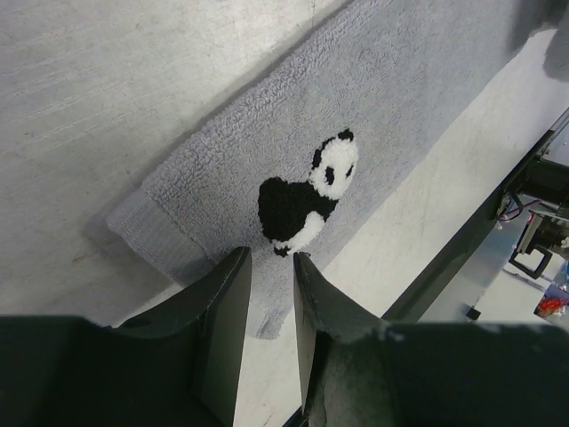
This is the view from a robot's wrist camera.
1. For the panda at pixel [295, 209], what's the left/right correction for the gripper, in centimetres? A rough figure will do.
Roughly 1cm to the right.
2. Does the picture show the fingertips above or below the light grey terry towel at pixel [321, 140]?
The fingertips appear below the light grey terry towel at pixel [321, 140] in the picture.
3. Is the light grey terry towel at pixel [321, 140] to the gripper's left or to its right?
The light grey terry towel at pixel [321, 140]? right.
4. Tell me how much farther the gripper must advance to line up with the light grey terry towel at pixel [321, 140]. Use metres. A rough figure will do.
Roughly 0.05m.
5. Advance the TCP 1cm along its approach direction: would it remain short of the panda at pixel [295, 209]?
yes
